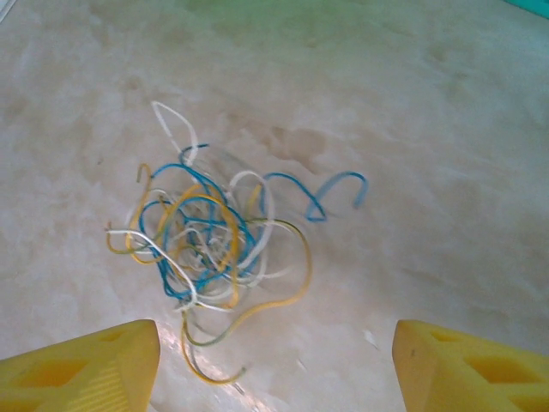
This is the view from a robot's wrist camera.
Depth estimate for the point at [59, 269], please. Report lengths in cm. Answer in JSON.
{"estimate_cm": 25.0}
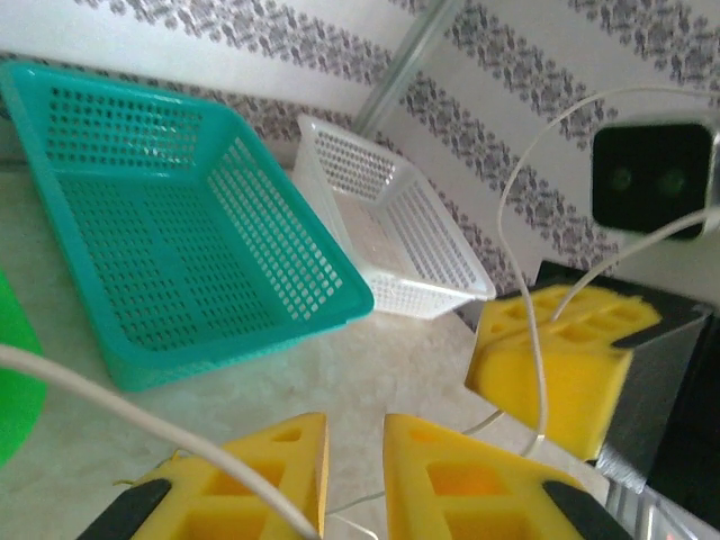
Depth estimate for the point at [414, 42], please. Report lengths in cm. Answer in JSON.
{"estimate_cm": 76.1}
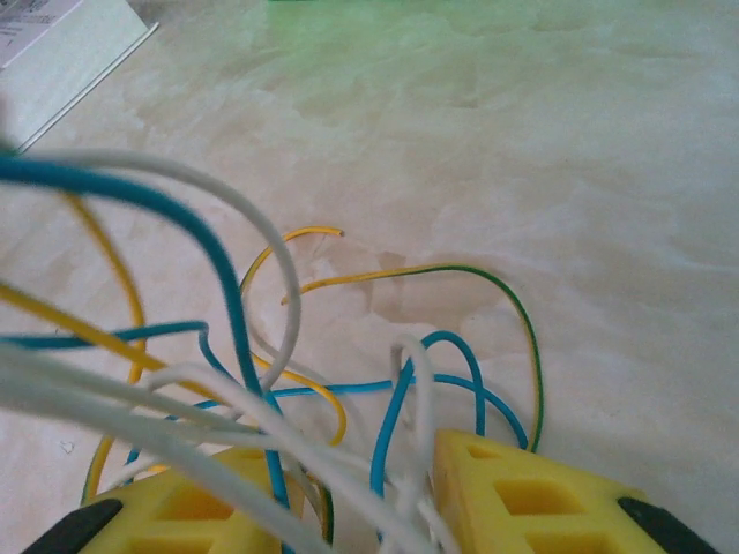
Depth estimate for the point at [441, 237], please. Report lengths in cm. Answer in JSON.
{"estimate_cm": 13.5}
